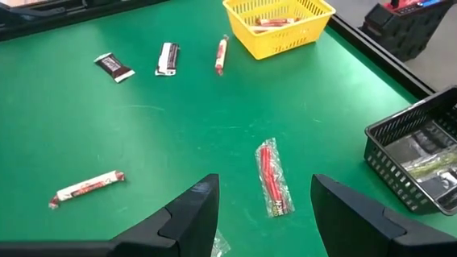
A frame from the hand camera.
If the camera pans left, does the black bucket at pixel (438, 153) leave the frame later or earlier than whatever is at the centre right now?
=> Earlier.
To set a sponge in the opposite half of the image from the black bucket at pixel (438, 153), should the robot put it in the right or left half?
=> Left.
